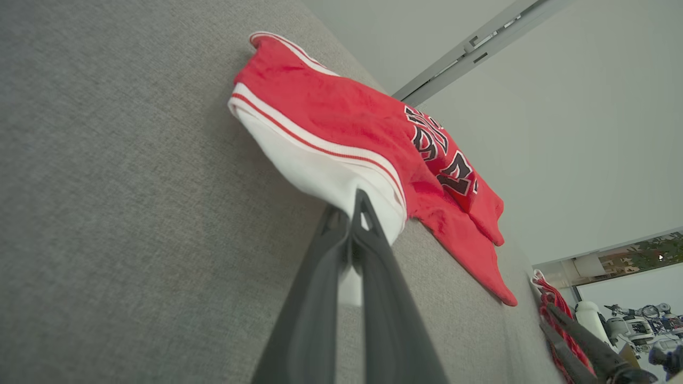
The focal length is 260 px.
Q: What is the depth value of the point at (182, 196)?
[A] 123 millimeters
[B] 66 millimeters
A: A
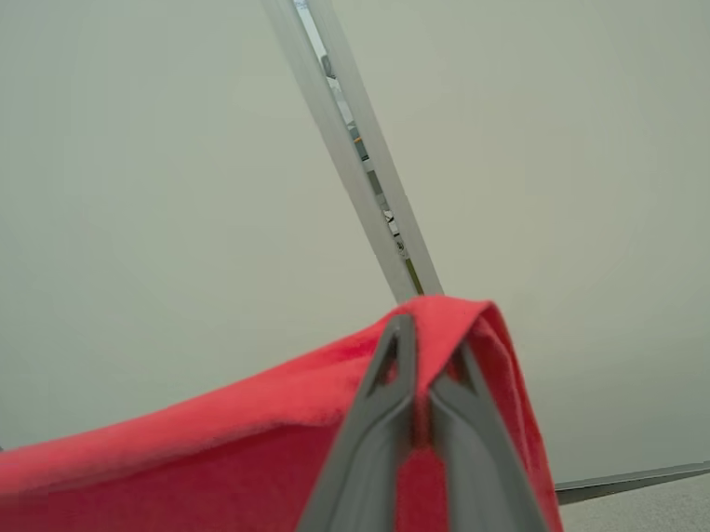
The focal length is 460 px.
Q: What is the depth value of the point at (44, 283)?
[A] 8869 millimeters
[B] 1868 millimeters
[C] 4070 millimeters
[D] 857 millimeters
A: D
